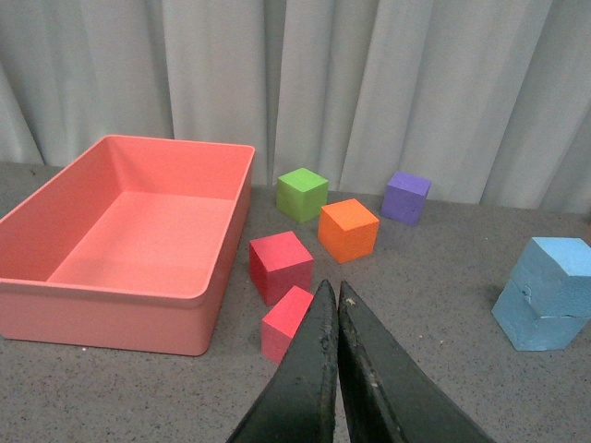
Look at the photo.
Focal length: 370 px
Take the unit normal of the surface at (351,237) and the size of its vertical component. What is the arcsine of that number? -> 0°
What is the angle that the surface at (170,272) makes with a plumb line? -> 90°
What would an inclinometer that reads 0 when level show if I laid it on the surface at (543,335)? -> 88°
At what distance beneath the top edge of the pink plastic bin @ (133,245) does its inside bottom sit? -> 4 inches
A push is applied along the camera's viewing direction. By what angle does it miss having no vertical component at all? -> 34°
